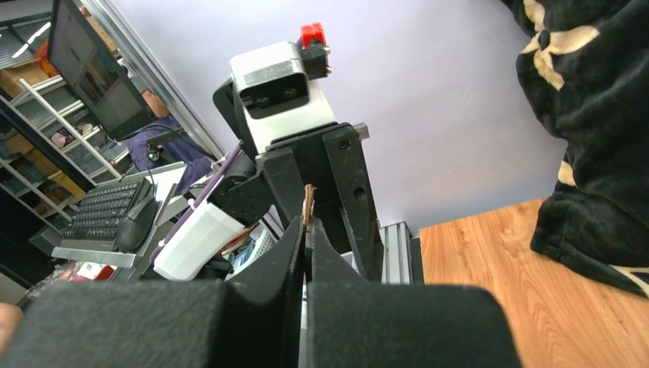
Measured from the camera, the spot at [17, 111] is 3.44 m away.
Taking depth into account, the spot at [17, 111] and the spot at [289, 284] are 4.71 m apart.
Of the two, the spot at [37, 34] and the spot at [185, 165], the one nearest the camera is the spot at [185, 165].
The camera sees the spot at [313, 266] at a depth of 0.09 m.
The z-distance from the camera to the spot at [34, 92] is 3.43 m.
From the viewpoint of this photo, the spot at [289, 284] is 0.07 m away.
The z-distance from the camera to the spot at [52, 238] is 4.03 m.
